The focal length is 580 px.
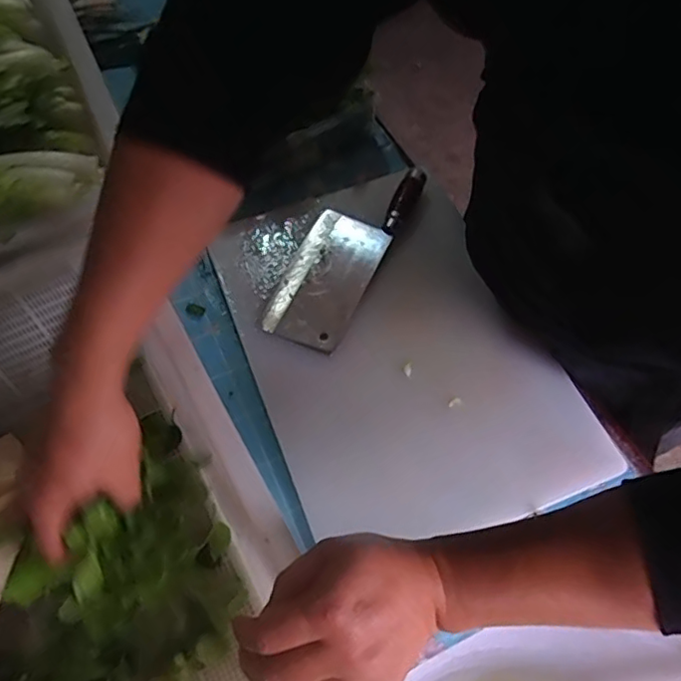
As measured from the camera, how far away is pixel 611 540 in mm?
382

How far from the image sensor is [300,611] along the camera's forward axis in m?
0.356

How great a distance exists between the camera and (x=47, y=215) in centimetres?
53.0

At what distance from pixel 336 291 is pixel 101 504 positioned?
1.249ft

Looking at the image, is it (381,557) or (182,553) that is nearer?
(381,557)

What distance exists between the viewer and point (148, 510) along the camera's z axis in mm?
459

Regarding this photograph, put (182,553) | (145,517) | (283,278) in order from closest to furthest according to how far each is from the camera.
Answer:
(145,517)
(182,553)
(283,278)

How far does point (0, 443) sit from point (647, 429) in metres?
0.669

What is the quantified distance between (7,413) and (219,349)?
237 mm

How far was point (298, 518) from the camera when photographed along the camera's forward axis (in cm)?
58.2

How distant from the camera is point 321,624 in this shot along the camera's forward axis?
348 mm

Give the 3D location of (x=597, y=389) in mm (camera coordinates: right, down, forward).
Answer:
(276, 53, 621)

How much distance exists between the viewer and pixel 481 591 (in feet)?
1.281

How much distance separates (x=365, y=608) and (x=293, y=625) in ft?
0.149

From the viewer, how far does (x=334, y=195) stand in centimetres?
78.7

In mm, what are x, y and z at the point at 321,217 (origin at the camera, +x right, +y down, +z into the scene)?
(-26, -162, 763)

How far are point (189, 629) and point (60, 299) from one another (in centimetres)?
33.4

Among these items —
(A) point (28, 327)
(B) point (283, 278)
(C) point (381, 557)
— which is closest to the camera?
(C) point (381, 557)

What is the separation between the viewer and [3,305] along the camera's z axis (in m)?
0.546

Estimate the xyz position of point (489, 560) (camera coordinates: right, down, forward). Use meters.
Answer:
(0.103, 0.152, 0.402)

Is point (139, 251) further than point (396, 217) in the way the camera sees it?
No

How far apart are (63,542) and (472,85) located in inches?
64.64
